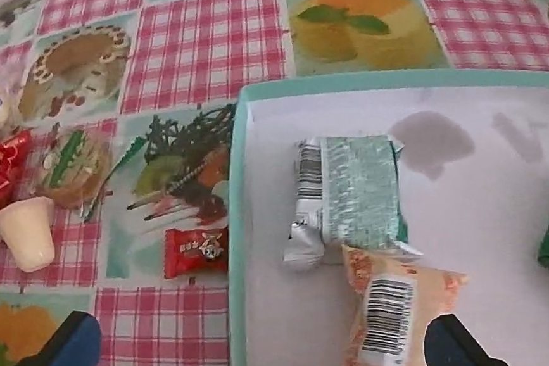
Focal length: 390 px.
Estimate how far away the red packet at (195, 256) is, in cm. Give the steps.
Real span ≈ 2.2 cm
Endpoints: (195, 229), (195, 271)
Apparent span = 271 − 229 = 42 px
Depth = focal length × real span / apparent span = 390 × 2.2 / 42 = 20.4 cm
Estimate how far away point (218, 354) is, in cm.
18.5
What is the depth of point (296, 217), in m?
0.179
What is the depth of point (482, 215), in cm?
19.2
